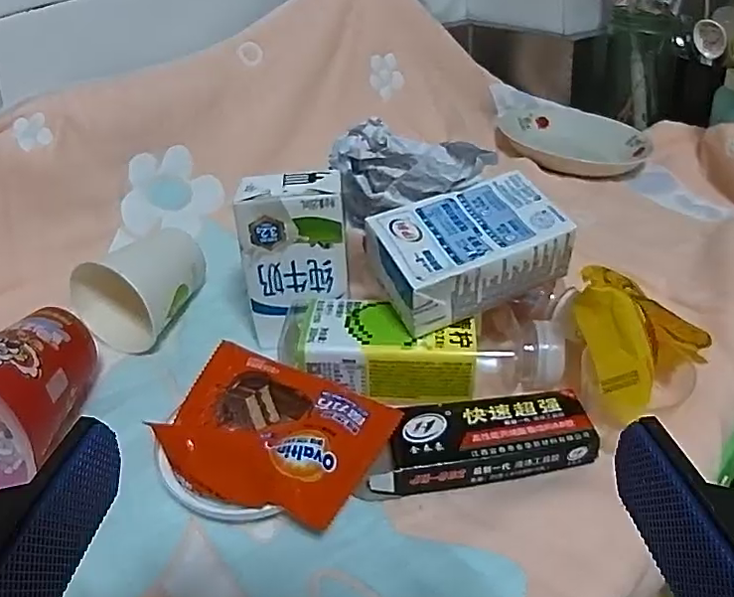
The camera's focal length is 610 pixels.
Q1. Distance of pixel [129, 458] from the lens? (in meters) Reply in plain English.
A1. The camera sees pixel [129, 458] at a depth of 0.32 meters.

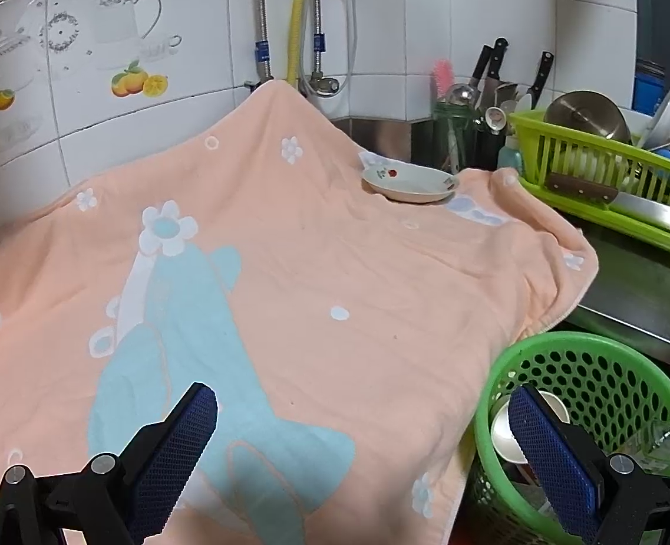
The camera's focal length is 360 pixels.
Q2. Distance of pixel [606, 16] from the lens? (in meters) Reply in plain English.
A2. The camera sees pixel [606, 16] at a depth of 0.49 meters.

